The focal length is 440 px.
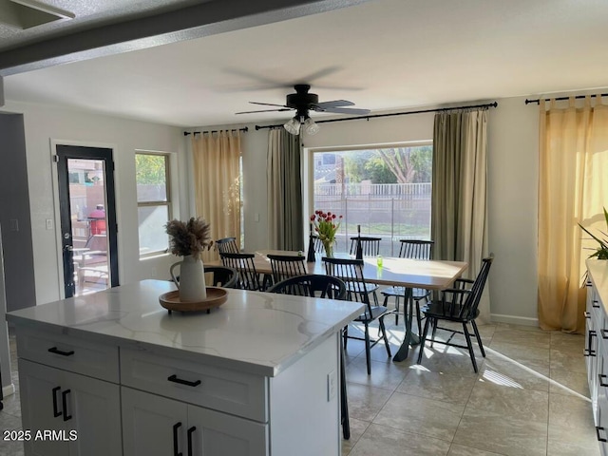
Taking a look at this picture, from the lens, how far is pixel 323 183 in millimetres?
5926

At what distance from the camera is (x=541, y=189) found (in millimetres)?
4445

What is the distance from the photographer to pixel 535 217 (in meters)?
4.61

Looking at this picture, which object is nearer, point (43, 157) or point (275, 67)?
point (275, 67)

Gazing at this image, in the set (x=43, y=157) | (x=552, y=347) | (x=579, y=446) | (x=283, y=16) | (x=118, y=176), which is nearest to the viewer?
(x=283, y=16)

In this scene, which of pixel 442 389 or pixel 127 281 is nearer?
pixel 442 389

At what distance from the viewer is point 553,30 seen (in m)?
2.65

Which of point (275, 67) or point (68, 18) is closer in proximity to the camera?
point (68, 18)

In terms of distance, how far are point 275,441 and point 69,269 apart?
448cm

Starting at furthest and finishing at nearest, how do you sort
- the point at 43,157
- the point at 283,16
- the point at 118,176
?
the point at 118,176 > the point at 43,157 > the point at 283,16

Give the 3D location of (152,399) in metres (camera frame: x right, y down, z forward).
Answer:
(-0.56, 0.64, 1.62)

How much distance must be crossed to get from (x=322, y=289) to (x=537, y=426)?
157 cm

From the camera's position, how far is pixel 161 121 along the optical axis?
5.99m

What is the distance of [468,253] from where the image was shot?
15.6 ft

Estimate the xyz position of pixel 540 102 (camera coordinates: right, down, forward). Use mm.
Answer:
(2400, -1280, 4430)

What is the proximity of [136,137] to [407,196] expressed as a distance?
366 cm

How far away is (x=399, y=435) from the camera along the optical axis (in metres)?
2.63

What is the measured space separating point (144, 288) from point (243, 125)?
161 inches

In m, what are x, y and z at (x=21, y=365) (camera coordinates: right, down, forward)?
(-1.32, 0.64, 2.04)

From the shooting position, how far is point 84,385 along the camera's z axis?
181 centimetres

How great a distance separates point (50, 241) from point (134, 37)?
3385 millimetres

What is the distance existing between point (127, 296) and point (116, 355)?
2.34 ft

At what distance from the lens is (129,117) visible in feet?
18.4
